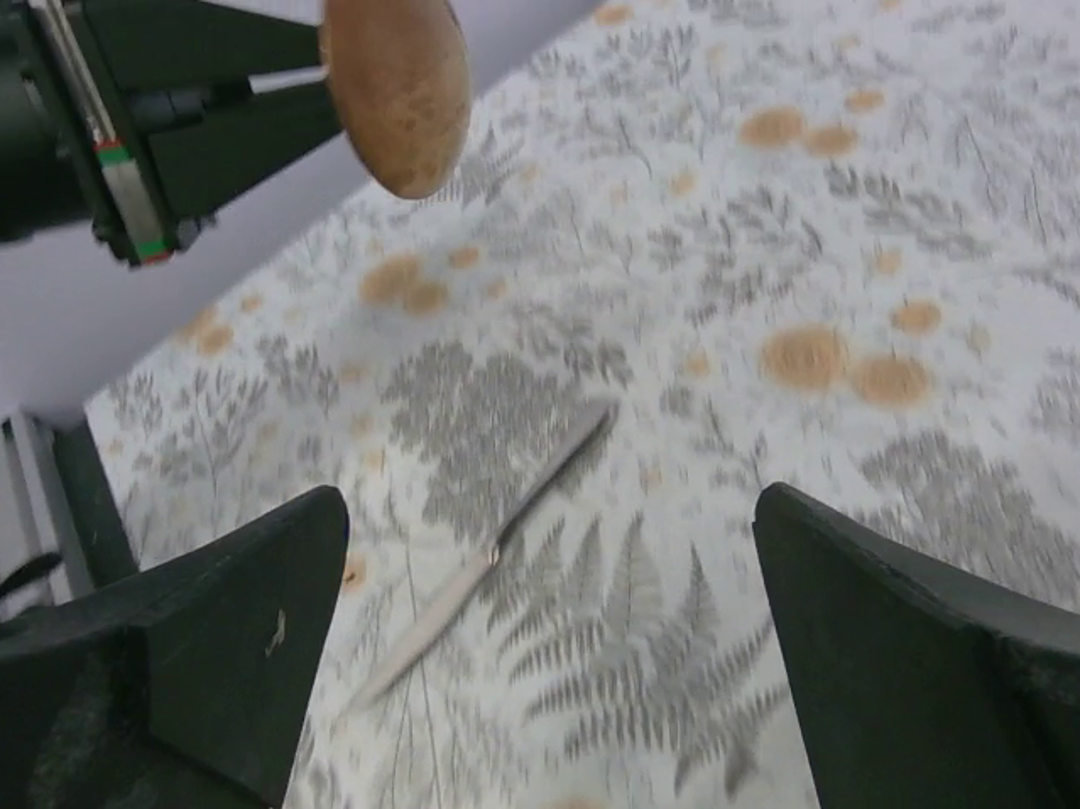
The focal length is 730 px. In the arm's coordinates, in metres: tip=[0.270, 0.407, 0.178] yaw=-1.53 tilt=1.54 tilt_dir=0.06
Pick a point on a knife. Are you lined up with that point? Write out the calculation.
Knife: at (448, 598)
Going straight down, the gripper lands at: (702, 718)
Gap right in the image ≈ -0.111 m
Gap up in the image ≈ 0.062 m
Image right, in the arm's axes = (cos(yaw), sin(yaw)) = (cos(-1.53), sin(-1.53)) = (0.041, -0.999)
Image up, in the arm's axes = (-sin(yaw), cos(yaw)) = (0.999, 0.041)
Move = gap right × image right + gap up × image up = -0.111 × (0.041, -0.999) + 0.062 × (0.999, 0.041) = (0.057, 0.113) m
New position = tip + move = (0.270, 0.407) + (0.057, 0.113) = (0.327, 0.520) m
Length of the move = √(0.057² + 0.113²) = 0.127 m
Lined up (within 0.02 m)? 0.127 ≥ 0.02, so no
